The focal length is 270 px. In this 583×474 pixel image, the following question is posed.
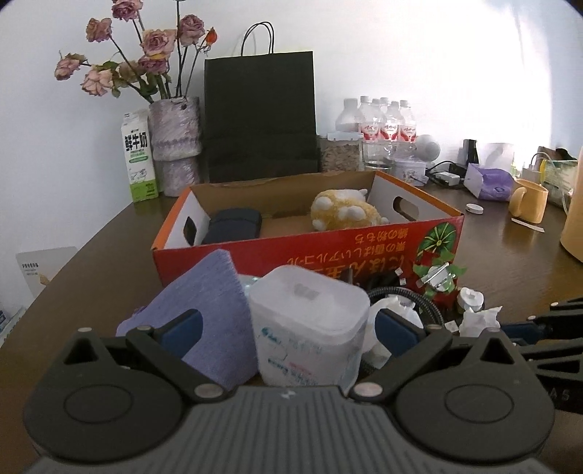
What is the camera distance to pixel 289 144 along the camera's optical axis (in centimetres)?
59.3

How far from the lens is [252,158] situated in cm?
60.1

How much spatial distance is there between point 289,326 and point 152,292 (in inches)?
8.68

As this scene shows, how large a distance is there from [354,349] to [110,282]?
32.0cm

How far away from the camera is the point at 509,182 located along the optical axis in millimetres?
523

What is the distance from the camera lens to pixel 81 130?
1.951 feet

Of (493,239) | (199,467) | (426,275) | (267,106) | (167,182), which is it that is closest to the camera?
(199,467)

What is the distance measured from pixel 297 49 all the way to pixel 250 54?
4.90 inches

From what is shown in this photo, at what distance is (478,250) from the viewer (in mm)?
334

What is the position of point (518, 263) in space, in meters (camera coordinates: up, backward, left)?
(-0.028, -0.293, -0.337)

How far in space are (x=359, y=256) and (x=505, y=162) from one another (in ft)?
2.045

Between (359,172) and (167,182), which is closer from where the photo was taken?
(359,172)

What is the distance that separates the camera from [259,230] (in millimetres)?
393

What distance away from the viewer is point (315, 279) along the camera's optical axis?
15.5 cm

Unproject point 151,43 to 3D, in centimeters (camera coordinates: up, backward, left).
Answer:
(39.1, -37.0, 26.9)

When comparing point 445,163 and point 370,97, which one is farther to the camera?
point 445,163

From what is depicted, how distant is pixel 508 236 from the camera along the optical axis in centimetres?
37.1

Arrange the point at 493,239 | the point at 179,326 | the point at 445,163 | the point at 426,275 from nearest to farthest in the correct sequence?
the point at 179,326, the point at 426,275, the point at 493,239, the point at 445,163

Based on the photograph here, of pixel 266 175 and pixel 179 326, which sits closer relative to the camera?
pixel 179 326

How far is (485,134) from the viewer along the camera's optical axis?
2.369 feet

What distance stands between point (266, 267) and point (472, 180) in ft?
2.065

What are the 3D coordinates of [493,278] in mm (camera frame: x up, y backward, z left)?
(-43, -271, -258)

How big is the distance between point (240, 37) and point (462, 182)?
0.738 meters
